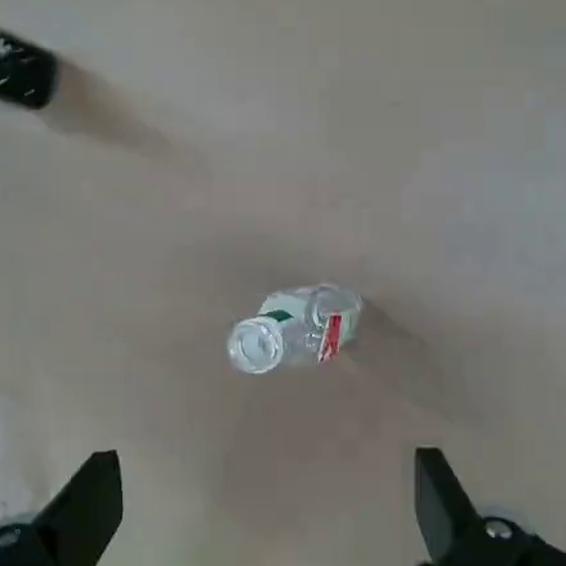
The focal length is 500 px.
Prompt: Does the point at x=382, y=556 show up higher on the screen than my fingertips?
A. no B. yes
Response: A

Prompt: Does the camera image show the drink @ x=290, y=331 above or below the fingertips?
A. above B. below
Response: A

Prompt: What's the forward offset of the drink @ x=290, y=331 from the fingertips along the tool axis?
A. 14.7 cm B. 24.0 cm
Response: B

